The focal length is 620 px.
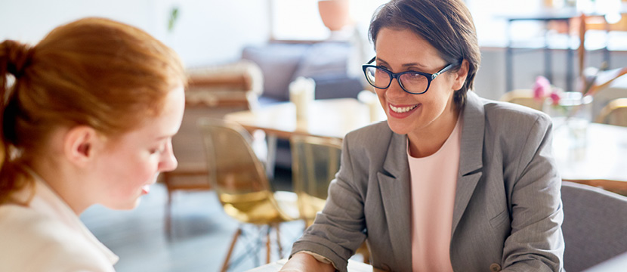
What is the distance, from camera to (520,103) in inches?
115

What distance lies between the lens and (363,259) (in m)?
2.81

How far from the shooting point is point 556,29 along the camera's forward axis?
18.2 ft

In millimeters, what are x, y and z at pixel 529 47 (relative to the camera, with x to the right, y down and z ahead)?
(1846, -751, 5246)

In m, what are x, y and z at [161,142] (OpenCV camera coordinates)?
(-0.21, 0.01, 0.85)

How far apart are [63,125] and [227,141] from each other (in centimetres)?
207

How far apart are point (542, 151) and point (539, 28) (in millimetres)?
4811

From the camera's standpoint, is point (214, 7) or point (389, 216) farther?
point (214, 7)

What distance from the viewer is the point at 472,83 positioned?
1484mm

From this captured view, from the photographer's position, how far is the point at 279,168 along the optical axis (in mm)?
5090

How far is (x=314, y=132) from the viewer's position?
2.92 meters

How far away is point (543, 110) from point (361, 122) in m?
0.87

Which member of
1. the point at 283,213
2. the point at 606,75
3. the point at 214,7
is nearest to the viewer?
the point at 606,75

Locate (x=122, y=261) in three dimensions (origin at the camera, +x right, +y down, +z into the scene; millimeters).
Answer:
(-1095, 717, 3529)

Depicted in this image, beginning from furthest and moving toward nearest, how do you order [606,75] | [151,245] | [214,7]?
[214,7], [151,245], [606,75]

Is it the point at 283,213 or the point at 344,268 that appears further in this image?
the point at 283,213

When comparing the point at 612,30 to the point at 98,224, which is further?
the point at 612,30

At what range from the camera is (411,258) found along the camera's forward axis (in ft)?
4.79

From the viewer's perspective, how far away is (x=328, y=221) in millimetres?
1476

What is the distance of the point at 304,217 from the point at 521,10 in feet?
13.2

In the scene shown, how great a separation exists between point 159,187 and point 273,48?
269 centimetres

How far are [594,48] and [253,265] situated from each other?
3.15m

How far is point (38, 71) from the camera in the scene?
753 mm
